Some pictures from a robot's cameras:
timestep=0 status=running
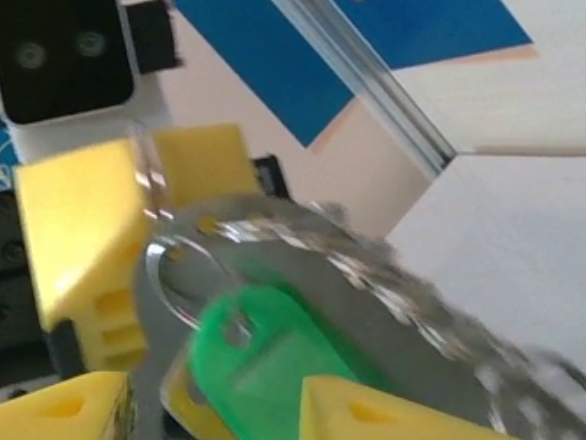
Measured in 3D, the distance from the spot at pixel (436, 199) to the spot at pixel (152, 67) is 676 mm.
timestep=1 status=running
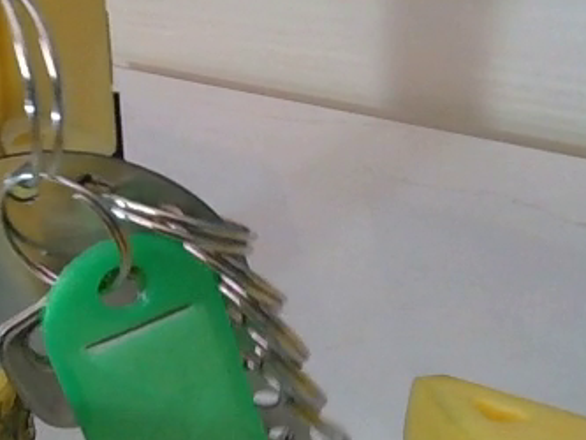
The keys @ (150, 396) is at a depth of 93 mm.
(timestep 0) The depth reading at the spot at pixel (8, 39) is 189 mm.
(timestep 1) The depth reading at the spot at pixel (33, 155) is 79 mm.
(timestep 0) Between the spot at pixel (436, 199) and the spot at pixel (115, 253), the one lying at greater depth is the spot at pixel (436, 199).
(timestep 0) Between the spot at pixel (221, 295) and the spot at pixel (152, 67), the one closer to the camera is the spot at pixel (221, 295).
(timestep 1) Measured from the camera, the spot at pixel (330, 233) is 551 mm away.
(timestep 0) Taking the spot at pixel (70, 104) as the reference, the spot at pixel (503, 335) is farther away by 406 mm.
